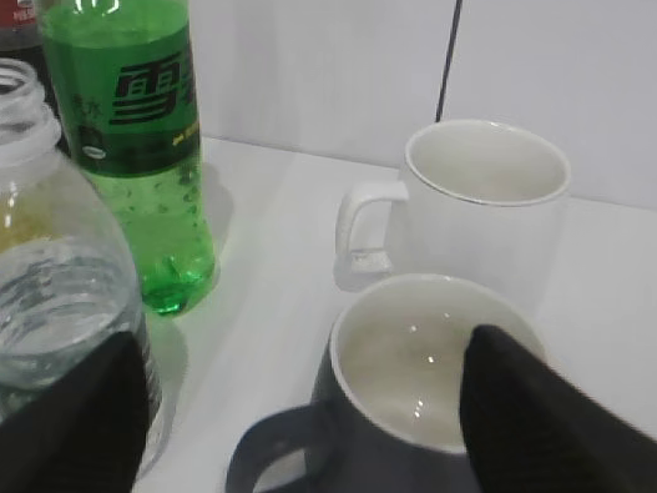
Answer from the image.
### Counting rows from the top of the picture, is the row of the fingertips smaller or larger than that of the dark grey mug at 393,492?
Smaller.

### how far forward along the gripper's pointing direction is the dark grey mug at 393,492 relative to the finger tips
Roughly 47 mm.

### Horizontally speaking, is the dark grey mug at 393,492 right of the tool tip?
Yep.

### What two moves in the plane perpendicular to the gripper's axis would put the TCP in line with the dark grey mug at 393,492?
Right: 28 mm, then down: 79 mm.

